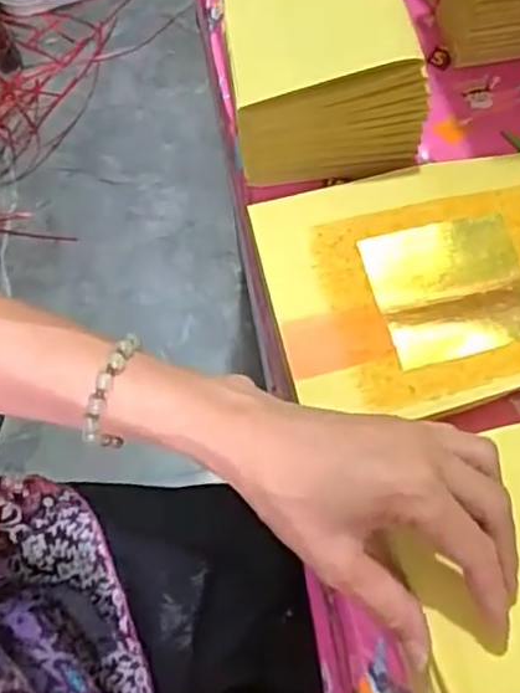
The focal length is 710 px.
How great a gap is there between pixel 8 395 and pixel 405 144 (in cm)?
29.3

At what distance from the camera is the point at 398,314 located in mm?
430

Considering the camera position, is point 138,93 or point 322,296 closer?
point 322,296

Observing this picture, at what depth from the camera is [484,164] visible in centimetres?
46.7

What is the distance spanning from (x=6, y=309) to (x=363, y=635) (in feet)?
0.779

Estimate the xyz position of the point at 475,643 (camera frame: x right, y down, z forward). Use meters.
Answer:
(0.098, 0.128, 0.355)

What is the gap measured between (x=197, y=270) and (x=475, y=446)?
0.955 meters

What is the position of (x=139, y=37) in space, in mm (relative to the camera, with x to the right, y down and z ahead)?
(-274, -693, 1498)

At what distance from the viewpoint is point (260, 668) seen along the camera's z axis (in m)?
0.914

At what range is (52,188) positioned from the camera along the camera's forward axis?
1378 millimetres

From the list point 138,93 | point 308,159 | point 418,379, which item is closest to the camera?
point 418,379

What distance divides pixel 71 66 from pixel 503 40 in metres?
1.195

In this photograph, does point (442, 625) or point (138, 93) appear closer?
point (442, 625)

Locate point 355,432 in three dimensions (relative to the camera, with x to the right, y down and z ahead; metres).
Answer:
(0.044, 0.036, 0.339)

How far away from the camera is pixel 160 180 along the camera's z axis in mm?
1373

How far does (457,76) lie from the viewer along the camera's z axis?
526mm

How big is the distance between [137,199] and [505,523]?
1.150m

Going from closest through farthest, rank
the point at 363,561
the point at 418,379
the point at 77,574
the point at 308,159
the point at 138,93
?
the point at 363,561 → the point at 418,379 → the point at 308,159 → the point at 77,574 → the point at 138,93

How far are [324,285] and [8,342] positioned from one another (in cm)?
18.9

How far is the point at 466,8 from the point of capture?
48.0 cm

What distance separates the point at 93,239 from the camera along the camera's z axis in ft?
4.445

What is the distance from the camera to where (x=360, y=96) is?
423 millimetres

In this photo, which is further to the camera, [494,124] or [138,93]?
[138,93]
